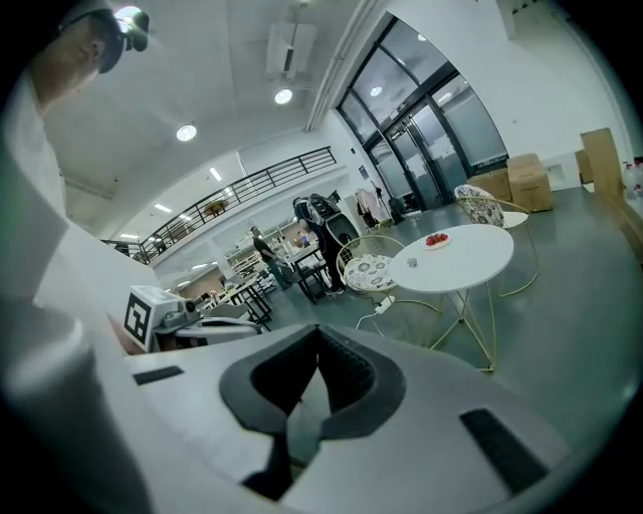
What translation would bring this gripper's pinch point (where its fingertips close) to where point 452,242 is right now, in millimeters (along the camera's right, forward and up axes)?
(534, 385, 104)

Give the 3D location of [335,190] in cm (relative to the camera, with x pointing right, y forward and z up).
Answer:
(55.7, 539.9, 242.8)

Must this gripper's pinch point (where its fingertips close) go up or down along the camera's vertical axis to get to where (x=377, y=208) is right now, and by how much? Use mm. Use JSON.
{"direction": "up", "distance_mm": 1482}

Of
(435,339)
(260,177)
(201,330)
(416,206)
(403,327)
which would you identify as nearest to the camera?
(201,330)

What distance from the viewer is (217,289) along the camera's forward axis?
4270 millimetres

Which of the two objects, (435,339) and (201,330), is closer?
(201,330)

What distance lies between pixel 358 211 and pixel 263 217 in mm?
3108

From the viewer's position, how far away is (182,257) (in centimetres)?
387.7

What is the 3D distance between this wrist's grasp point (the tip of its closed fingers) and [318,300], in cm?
229.0

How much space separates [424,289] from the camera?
38.0 cm

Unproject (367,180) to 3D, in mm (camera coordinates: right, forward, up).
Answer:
(1496, 4428, 2386)

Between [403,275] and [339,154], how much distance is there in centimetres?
565.1

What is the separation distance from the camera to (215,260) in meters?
4.09

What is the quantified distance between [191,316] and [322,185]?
5404 millimetres

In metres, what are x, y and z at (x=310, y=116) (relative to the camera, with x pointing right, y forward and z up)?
(-0.312, 4.110, 4.711)

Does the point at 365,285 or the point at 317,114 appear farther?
the point at 317,114

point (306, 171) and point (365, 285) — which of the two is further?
point (306, 171)

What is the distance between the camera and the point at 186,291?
404.4 centimetres

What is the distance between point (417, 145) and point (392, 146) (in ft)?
2.41

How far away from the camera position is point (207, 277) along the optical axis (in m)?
4.23

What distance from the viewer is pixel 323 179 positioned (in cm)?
488.4

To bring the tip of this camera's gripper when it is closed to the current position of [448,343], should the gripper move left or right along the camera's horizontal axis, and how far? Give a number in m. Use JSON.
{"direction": "right", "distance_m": 0.785}

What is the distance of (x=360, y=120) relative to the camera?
3611mm

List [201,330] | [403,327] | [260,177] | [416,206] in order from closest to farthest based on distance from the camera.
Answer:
[201,330] → [403,327] → [416,206] → [260,177]

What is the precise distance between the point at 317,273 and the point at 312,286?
23.9 cm

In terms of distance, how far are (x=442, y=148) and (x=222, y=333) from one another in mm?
4278

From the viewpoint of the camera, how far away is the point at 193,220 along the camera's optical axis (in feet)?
13.09
